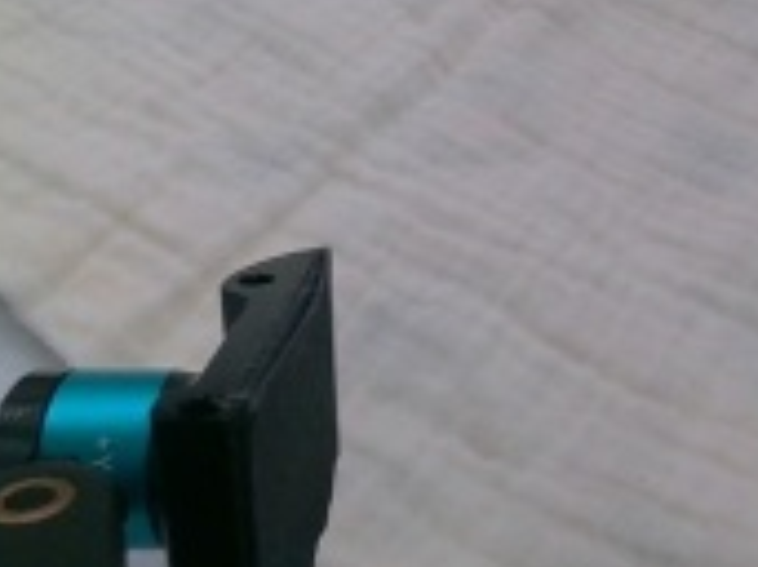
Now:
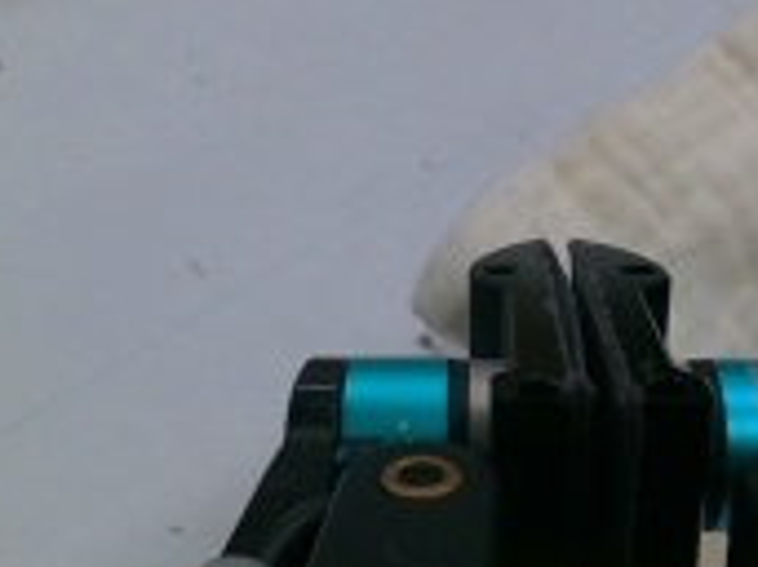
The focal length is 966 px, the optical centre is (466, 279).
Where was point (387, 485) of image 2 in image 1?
on the gripper
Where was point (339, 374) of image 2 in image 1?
on the gripper
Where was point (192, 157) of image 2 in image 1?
out of view
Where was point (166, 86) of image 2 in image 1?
out of view
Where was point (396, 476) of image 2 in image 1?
on the gripper
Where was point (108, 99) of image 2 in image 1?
out of view
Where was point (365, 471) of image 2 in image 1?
on the gripper
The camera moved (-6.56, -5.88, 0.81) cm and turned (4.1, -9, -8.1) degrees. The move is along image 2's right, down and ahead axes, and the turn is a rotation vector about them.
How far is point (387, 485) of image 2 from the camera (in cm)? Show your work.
Same point in image 1: it moves with the camera, so can't triangulate
Depth by eye ≈ 7.2 cm
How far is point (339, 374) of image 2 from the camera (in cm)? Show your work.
Same point in image 1: it moves with the camera, so can't triangulate
Depth by eye ≈ 8.9 cm
